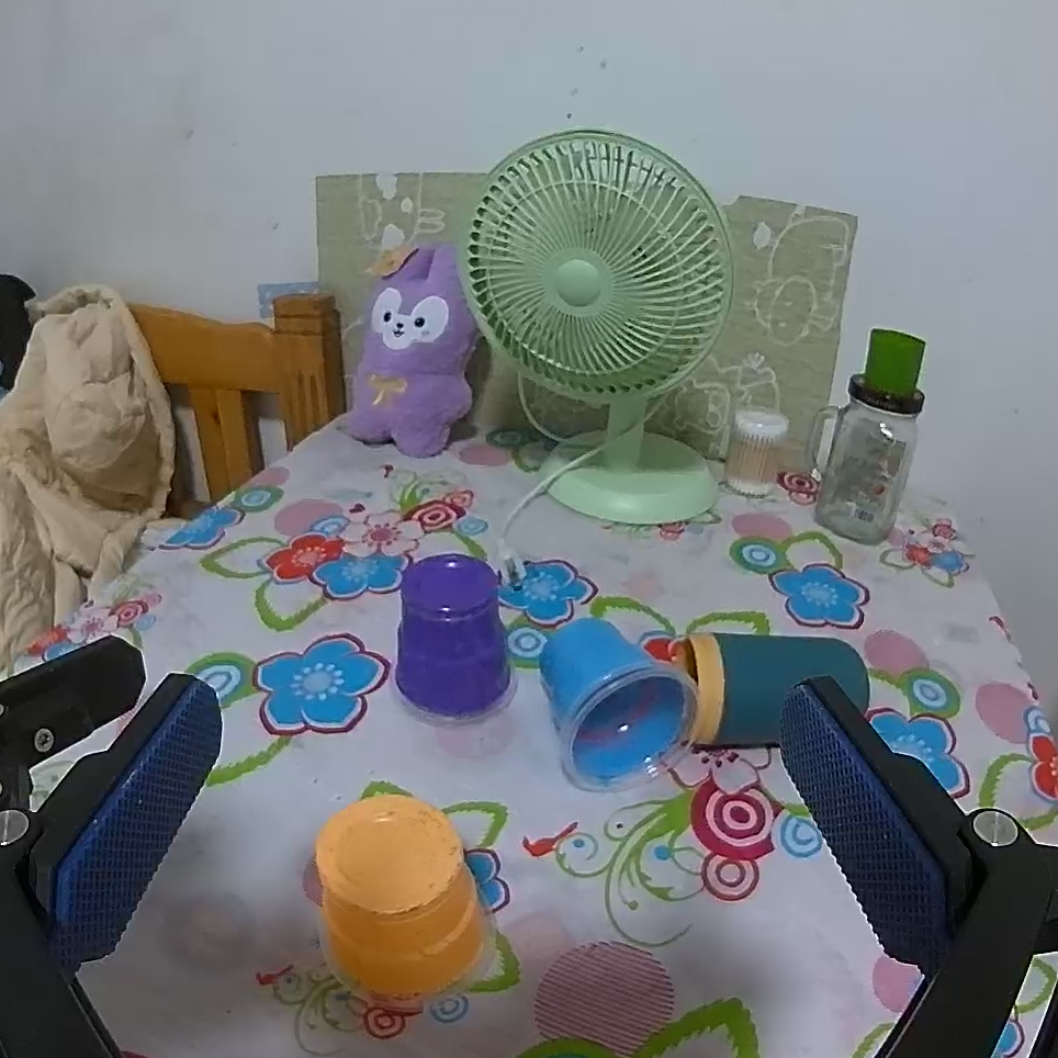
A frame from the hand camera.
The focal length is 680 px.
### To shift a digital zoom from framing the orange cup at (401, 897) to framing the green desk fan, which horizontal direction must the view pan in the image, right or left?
Right

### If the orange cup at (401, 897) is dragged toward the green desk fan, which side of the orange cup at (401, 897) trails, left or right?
Left

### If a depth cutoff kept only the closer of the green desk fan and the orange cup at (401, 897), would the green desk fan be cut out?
Yes

